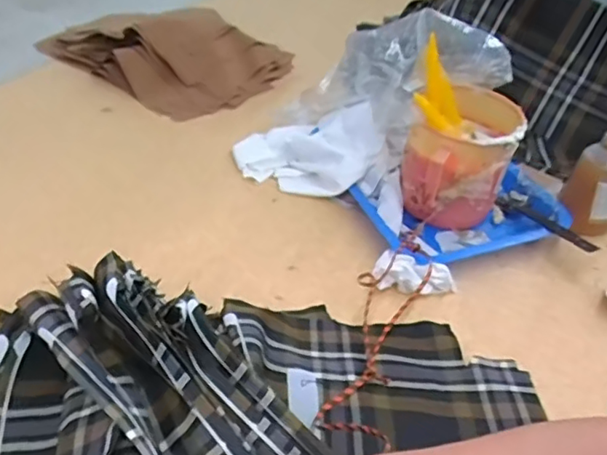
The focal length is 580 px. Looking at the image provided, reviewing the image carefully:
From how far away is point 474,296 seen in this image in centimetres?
58.1

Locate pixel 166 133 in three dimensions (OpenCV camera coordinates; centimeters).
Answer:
(-18.0, -12.4, 76.8)

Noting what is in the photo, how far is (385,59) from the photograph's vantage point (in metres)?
0.58

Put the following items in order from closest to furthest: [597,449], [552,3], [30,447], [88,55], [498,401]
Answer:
[597,449], [30,447], [498,401], [552,3], [88,55]

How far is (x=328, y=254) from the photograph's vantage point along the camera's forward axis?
2.057 feet

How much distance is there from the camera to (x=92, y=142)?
2.455 ft

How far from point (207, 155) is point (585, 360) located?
1.591ft

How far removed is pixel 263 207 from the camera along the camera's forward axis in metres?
0.68

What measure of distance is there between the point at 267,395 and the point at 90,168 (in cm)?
43.5

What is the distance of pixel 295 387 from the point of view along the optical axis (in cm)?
46.9

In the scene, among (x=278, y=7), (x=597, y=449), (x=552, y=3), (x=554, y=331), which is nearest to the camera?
(x=597, y=449)

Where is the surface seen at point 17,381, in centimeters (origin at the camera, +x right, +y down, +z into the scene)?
(-22.0, 11.9, 45.0)

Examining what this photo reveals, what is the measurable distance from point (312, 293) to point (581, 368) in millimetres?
255

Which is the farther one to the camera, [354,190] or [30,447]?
[354,190]

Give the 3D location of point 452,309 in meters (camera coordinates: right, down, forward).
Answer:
(0.145, 0.080, 0.571)

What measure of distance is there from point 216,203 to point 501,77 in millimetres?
340

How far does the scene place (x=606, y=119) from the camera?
0.79 m

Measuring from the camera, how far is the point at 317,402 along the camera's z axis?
46.1cm

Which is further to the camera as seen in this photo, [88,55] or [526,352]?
[88,55]

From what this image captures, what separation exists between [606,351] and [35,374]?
0.49 metres

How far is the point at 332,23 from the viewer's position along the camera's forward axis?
57.12 inches

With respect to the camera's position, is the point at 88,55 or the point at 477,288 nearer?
the point at 477,288

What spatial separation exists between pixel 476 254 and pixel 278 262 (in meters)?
0.21
